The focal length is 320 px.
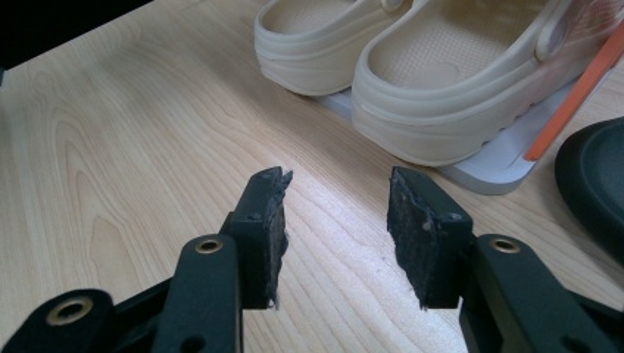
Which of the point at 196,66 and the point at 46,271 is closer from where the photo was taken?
the point at 46,271

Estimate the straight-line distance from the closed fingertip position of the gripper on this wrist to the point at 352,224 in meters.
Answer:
0.089

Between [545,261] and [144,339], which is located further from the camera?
[545,261]

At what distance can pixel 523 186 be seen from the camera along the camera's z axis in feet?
0.632

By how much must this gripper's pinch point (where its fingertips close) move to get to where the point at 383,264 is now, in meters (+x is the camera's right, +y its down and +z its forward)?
(0.031, 0.043, 0.067)

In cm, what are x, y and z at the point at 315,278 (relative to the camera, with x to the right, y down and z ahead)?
(0.2, 5.8, 18.1)

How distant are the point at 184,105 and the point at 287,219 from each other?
166mm

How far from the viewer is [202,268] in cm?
6.3

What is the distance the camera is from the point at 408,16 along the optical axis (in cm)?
20.2

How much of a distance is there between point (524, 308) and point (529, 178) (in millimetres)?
174

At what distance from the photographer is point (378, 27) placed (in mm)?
232

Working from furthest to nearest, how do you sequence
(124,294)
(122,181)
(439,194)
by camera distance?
(122,181) > (124,294) > (439,194)

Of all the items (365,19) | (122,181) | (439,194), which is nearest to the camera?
(439,194)

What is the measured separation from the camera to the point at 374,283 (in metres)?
0.174

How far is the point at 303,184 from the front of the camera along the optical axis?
0.220 m

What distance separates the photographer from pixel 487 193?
191 mm

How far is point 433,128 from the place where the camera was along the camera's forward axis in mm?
168

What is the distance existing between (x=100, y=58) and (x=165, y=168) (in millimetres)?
230

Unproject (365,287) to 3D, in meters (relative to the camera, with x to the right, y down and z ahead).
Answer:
(0.029, 0.060, 0.173)

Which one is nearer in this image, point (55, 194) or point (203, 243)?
point (203, 243)

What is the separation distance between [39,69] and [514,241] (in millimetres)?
512

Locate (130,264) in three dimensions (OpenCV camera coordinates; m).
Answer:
(-0.117, 0.057, 0.206)

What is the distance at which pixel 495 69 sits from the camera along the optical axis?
0.161m

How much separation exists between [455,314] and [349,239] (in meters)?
0.067

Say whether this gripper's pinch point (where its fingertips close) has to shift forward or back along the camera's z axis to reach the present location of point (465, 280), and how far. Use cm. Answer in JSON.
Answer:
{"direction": "back", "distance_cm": 3.9}

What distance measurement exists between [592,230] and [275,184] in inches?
6.70

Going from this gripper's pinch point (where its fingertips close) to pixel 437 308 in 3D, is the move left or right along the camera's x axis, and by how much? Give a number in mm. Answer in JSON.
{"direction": "right", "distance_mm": 23}
